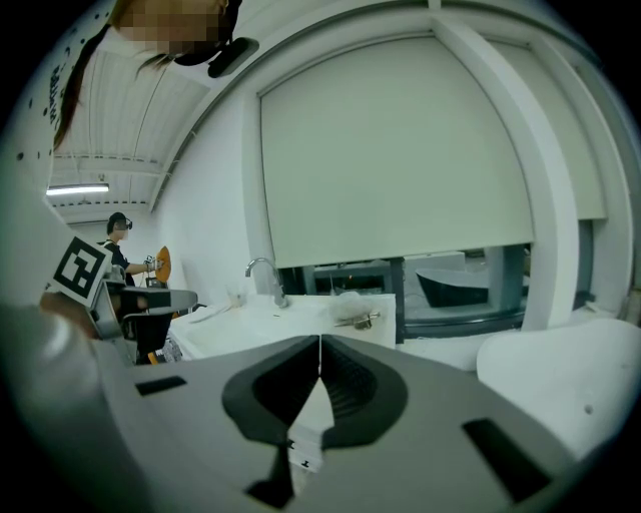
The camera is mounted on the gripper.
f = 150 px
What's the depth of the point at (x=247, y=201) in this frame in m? The point at (x=247, y=201) sits about 0.876 meters away.
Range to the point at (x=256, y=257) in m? Approximately 0.916 meters.
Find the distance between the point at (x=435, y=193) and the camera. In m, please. Depth: 0.579 meters.
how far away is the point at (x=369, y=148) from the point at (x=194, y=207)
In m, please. That's roughly 1.584 meters.
